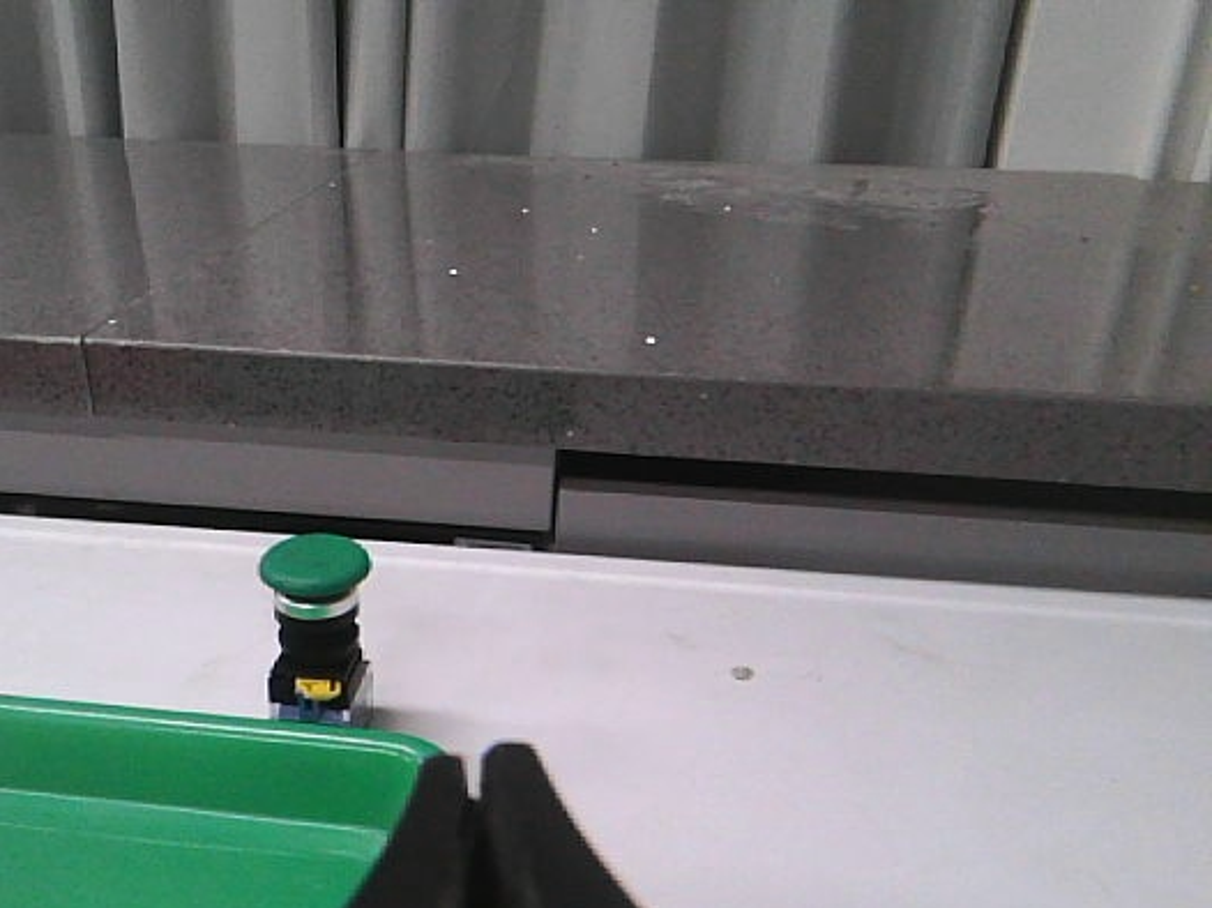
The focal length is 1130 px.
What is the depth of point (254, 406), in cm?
53.8
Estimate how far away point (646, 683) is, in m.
0.462
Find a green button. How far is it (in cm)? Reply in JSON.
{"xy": [314, 565], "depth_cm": 38.8}
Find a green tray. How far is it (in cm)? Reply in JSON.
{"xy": [10, 899], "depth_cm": 35.1}
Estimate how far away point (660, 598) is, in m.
0.522
